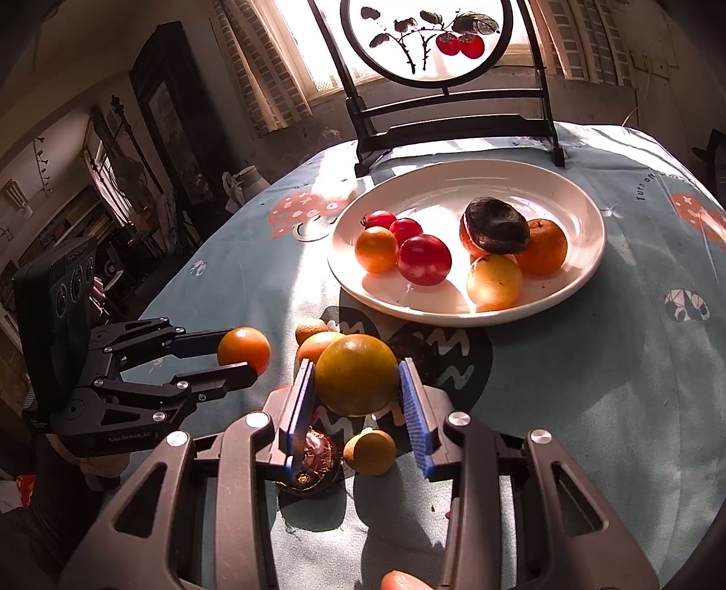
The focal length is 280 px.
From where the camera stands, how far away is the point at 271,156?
133.5 cm

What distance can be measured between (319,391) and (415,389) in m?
0.04

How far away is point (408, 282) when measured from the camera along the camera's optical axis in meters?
0.22

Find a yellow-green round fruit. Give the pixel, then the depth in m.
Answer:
[356, 368], 0.108 m

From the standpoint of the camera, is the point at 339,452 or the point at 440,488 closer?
the point at 440,488

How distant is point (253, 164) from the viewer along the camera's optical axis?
1.41 m

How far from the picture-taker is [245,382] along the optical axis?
0.524ft

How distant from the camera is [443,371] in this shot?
0.543 feet

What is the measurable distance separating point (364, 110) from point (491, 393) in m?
0.51

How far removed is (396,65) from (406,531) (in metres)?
0.59

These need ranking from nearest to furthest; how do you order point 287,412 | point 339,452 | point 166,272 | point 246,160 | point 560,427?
point 287,412 < point 560,427 < point 339,452 < point 246,160 < point 166,272

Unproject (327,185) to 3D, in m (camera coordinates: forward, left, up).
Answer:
(0.465, 0.057, 0.196)

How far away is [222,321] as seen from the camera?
0.29 metres

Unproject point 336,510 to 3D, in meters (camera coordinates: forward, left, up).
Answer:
(0.121, 0.013, -0.119)

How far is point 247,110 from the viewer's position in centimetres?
100.5

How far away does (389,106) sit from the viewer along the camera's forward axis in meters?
0.41

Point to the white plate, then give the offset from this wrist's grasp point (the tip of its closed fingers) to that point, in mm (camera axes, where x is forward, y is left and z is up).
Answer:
[521, 181], offset (130, -183, 167)

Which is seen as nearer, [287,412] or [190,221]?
[287,412]

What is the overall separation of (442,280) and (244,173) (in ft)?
3.38

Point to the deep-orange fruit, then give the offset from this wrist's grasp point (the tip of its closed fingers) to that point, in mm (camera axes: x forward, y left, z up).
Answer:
[242,344], offset (38, 77, 5)
